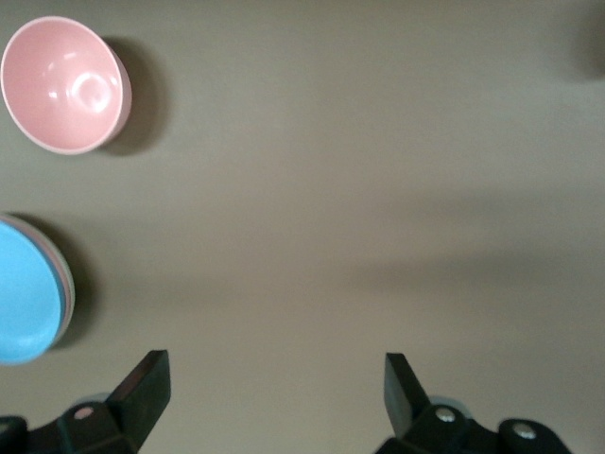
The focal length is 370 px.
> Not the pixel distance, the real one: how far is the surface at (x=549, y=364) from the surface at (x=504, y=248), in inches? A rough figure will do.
7 in.
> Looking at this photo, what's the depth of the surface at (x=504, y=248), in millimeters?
435 mm.
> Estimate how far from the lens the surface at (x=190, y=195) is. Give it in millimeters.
454 mm.
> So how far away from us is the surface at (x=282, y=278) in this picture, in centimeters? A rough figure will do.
47 cm.
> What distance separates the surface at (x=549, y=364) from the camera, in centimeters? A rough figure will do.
46 cm.
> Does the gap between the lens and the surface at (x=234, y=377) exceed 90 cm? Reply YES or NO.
NO.
